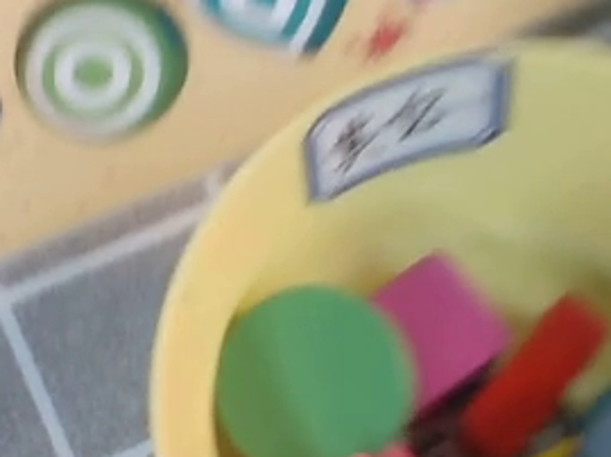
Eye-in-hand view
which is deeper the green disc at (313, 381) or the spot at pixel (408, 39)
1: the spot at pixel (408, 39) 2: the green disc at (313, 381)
1
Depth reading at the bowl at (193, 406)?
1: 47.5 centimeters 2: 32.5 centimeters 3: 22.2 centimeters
3
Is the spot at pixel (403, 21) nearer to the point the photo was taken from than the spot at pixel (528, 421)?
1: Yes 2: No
2
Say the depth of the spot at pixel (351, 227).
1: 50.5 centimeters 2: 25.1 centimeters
2
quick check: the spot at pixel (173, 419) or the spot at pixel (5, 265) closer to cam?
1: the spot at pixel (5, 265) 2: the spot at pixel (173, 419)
2
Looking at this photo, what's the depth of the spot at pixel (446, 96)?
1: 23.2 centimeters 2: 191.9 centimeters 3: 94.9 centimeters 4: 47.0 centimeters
1
